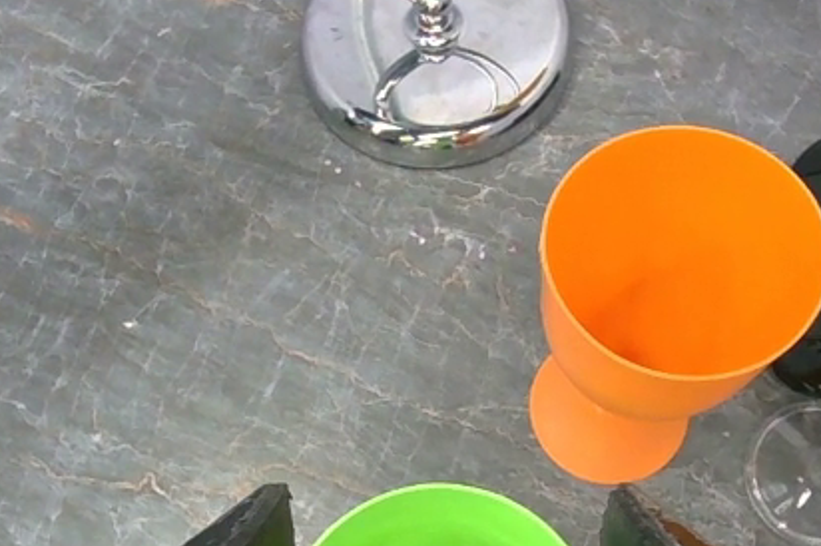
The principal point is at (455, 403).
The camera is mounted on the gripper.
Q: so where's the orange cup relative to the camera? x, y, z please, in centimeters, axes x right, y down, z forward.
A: 8.1, -6.1, 30.4
